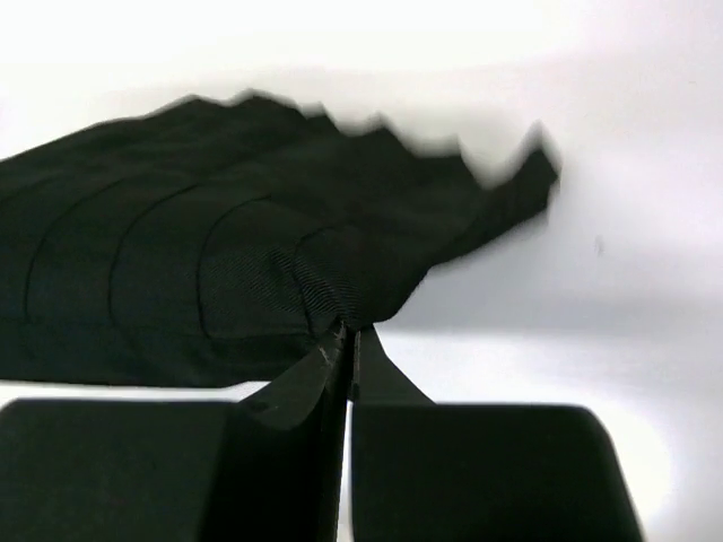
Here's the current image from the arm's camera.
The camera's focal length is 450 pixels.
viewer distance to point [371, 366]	3.9 in
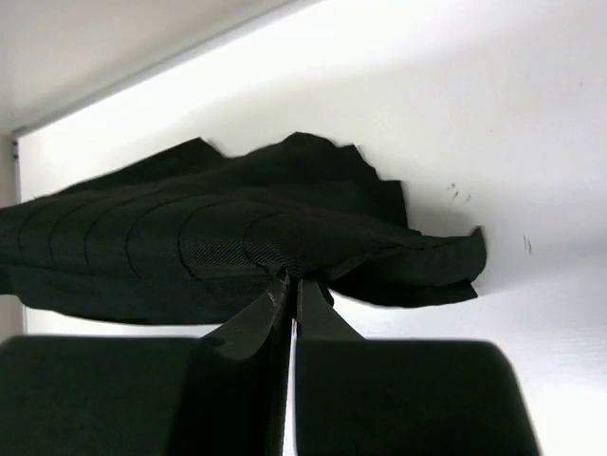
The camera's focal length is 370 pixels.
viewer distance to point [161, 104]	23.8 in
